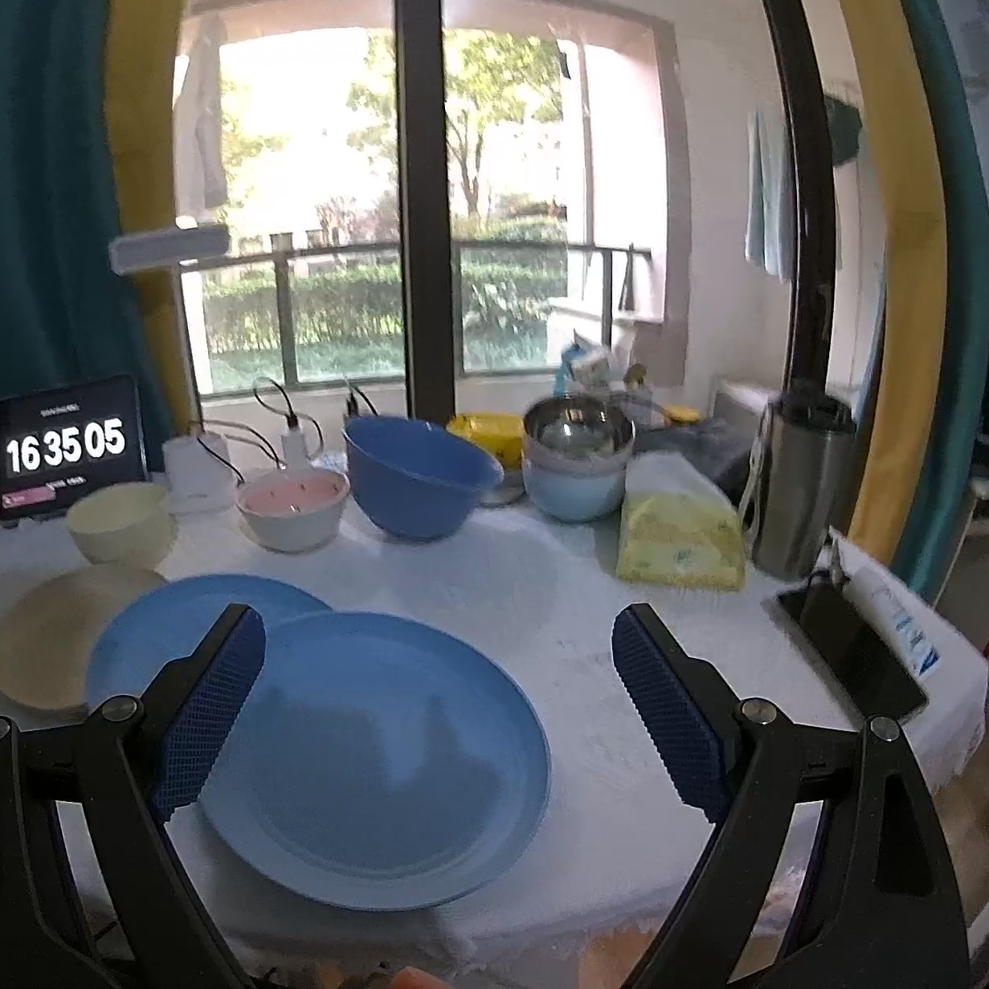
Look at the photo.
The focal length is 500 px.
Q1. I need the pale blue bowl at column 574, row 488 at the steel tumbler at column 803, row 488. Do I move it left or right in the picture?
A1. right

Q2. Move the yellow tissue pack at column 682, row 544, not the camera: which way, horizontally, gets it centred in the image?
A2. left

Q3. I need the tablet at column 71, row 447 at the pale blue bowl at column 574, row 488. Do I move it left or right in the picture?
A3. right

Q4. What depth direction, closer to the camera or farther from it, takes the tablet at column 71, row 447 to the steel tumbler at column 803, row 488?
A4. closer

